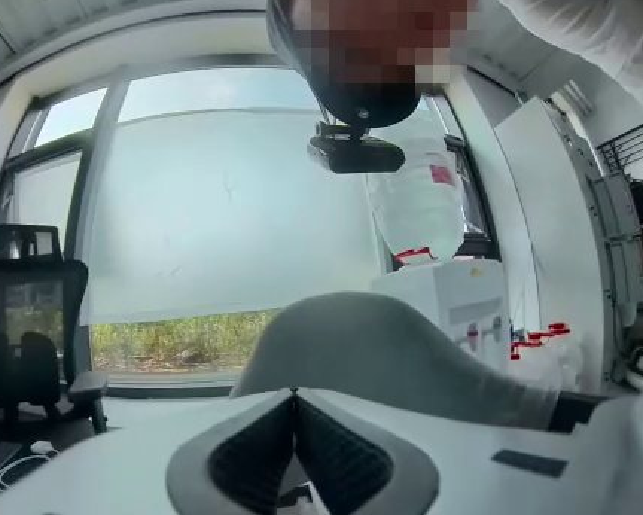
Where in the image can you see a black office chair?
(20,341)

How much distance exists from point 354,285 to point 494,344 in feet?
2.430

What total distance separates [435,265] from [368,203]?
88.3cm

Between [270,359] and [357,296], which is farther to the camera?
[357,296]

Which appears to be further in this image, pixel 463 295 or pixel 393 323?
pixel 463 295

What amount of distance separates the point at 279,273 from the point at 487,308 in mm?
861

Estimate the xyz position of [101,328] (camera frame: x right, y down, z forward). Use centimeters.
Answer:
(-111.8, 34.6, 79.7)

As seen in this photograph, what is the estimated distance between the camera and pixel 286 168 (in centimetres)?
121.2

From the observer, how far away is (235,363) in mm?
967

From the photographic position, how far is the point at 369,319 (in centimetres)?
34.5

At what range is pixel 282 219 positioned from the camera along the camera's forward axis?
45.14 inches

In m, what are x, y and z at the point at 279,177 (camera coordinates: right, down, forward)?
(-0.224, -0.440, 1.189)

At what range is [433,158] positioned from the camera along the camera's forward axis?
59.8 cm

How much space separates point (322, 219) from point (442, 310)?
845mm

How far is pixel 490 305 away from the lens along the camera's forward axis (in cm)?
51.7

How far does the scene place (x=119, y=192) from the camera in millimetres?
938

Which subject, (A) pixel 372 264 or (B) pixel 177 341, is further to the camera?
(A) pixel 372 264

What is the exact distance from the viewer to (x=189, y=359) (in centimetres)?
91.1
